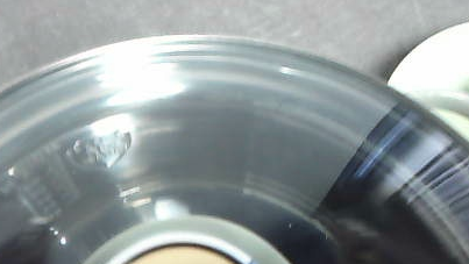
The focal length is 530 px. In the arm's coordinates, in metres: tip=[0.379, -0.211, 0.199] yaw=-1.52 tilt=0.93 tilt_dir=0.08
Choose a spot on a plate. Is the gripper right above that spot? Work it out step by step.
Plate: pixel (456, 58)
Going straight down, the gripper lands at: (197, 235)
Error right in the picture ≈ 0.174 m
Error up in the picture ≈ 0.189 m
Picture right, in the arm's axes = (cos(yaw), sin(yaw)) = (cos(-1.52), sin(-1.52)) = (0.051, -0.999)
Picture up, in the arm's axes = (-sin(yaw), cos(yaw)) = (0.999, 0.051)
Move = error right × picture right + error up × picture up = 0.174 × (0.051, -0.999) + 0.189 × (0.999, 0.051) = (0.198, -0.164) m
New position = tip + move = (0.379, -0.211) + (0.198, -0.164) = (0.577, -0.375) m
Distance to move = √(0.198² + (-0.164)²) = 0.257 m
Lined up (within 0.02 m)? 0.257 ≥ 0.02, so no
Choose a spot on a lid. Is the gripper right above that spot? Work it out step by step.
Lid: pixel (249, 179)
Going straight down, the gripper lands at: (197, 235)
Error right in the picture ≈ 0.018 m
Error up in the picture ≈ 0.044 m
Picture right, in the arm's axes = (cos(yaw), sin(yaw)) = (cos(-1.52), sin(-1.52)) = (0.051, -0.999)
Picture up, in the arm's axes = (-sin(yaw), cos(yaw)) = (0.999, 0.051)
Move = error right × picture right + error up × picture up = 0.018 × (0.051, -0.999) + 0.044 × (0.999, 0.051) = (0.045, -0.016) m
New position = tip + move = (0.379, -0.211) + (0.045, -0.016) = (0.424, -0.227) m
Distance to move = √(0.045² + (-0.016)²) = 0.048 m
Lined up (within 0.02 m)? 0.048 ≥ 0.02, so no
